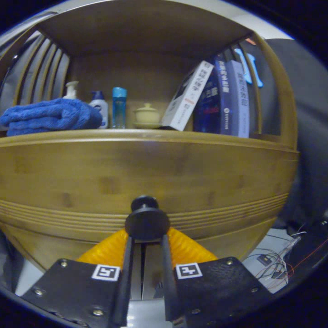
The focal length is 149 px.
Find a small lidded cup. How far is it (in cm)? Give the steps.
Location: (148, 115)
Opposite edges: (134, 115), (160, 116)
Size in pixels = sqrt((160 - 134)**2 + (116 - 115)**2) = 26 px
Real size ~ 6.6 cm
Distance from the camera = focal length * real size / size in pixels = 149 * 6.6 / 26 = 37.8 cm
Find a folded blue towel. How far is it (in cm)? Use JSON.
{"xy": [48, 116], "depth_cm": 17.3}
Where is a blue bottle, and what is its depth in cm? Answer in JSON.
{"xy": [119, 107], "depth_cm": 36.8}
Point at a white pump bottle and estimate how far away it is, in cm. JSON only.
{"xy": [99, 105], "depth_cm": 37.0}
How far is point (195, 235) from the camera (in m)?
0.165
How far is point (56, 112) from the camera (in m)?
0.172
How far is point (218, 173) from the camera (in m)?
0.147
